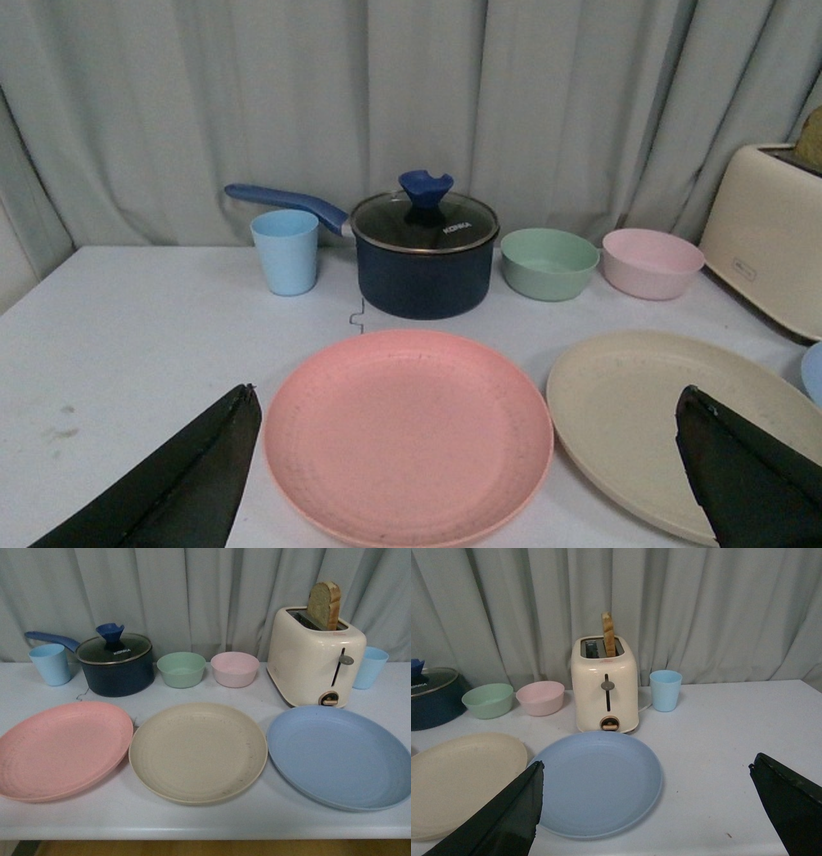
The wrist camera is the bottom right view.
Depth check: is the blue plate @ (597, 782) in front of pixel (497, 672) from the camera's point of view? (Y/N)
Y
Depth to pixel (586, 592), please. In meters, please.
about 0.577 m
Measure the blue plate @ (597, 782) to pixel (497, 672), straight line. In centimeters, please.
about 43.8 cm
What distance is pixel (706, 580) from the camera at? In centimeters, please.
about 57.9 cm
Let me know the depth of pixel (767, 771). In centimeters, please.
about 8.8 cm
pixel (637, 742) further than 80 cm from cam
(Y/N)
N
